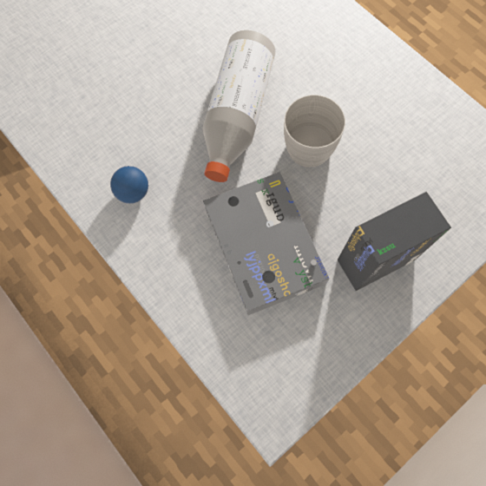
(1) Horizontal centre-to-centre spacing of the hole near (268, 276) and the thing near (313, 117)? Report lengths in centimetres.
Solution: 19.4 cm
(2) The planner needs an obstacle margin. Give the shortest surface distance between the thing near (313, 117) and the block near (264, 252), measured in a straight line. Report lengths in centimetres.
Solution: 2.9 cm
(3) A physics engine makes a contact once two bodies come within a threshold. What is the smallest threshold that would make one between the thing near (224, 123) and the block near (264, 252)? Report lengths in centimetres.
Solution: 1.4 cm
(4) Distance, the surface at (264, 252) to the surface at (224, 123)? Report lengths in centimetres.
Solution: 16.6 cm
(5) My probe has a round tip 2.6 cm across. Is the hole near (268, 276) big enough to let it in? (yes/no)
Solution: no
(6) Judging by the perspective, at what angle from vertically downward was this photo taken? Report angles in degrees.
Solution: 18°
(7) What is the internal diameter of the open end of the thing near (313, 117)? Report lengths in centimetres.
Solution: 7.2 cm
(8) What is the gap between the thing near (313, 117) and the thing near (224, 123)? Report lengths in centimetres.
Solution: 3.7 cm
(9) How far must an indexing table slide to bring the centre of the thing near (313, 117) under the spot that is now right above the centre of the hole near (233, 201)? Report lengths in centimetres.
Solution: 13.4 cm
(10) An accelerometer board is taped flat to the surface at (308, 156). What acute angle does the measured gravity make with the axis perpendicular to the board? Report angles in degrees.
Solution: 85°
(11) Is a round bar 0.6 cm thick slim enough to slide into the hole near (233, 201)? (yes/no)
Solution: yes
